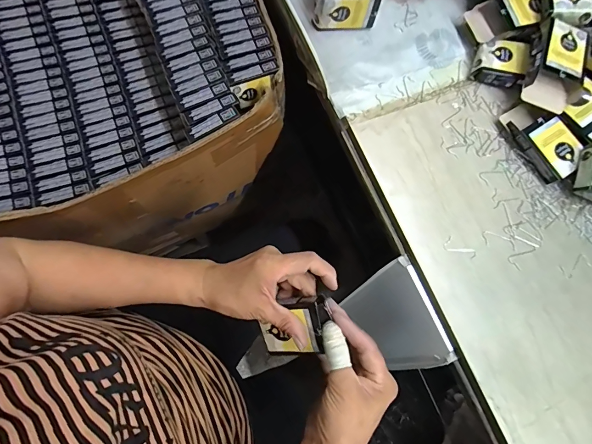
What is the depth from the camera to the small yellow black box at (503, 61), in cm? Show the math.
Edge pixels: (472, 64), (529, 64)
Actual size across the line of sight: about 7.1 cm
Apparent size = 529 - 472 = 57 px
Focal length: about 360 px
Distance from the camera = focal length * actual size / apparent size = 360 * 7.1 / 57 = 44.8 cm
